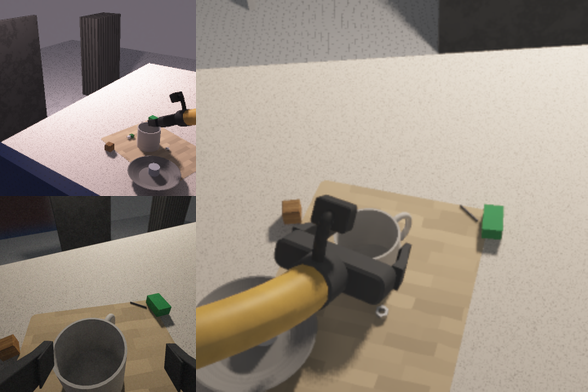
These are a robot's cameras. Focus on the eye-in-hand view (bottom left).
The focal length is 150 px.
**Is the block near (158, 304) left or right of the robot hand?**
Confirmed: right.

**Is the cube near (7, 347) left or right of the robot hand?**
Confirmed: left.

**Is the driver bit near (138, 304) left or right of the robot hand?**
Confirmed: right.

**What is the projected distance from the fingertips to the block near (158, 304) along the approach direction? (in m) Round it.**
0.20 m more.

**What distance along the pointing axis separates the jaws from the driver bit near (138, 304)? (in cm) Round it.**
It's 22 cm.

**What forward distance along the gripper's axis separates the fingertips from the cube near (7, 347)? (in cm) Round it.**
Approx. 11 cm.

